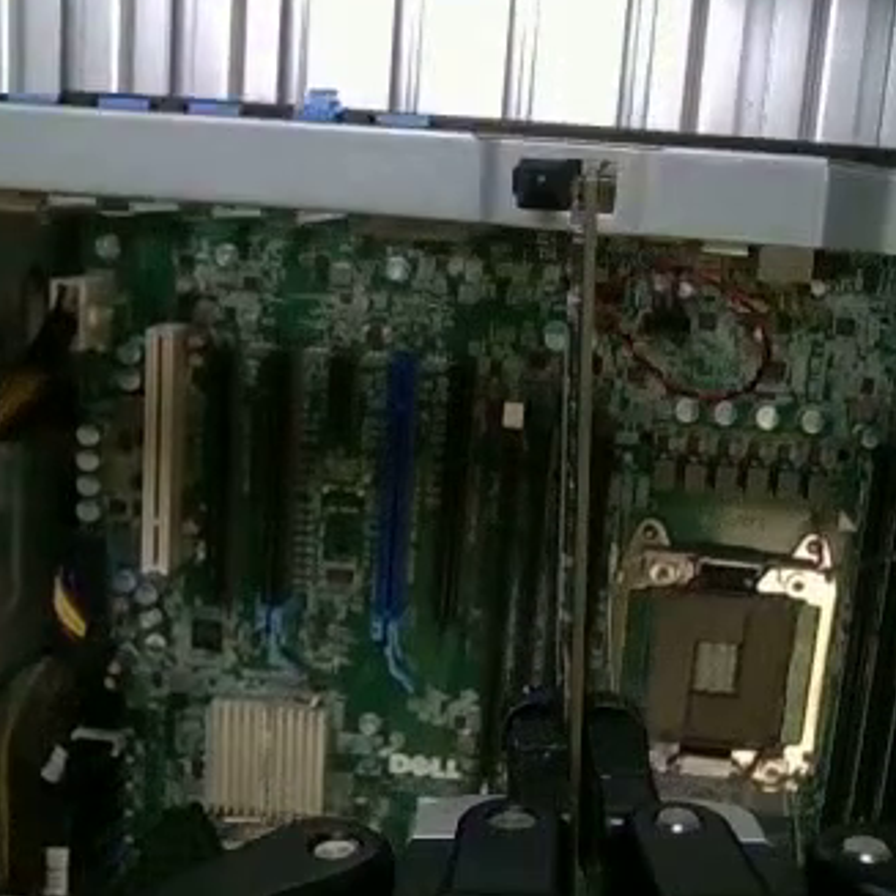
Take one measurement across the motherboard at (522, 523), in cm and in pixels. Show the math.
Physical size ≈ 27.8 cm
Edges: (80, 529), (872, 520)
Size in the image = sqrt((872 - 80)^2 + (529 - 520)^2) = 792 px
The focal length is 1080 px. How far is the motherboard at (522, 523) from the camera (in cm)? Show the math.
Distance = focal length * physical size / size in the image = 1080 * 27.8 / 792 = 37.9 cm
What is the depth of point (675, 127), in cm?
36.5
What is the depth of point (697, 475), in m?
0.363
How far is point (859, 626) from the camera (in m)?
0.372
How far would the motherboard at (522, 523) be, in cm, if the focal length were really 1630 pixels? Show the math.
Distance = focal length * physical size / size in the image = 1630 * 27.8 / 792 = 57.2 cm
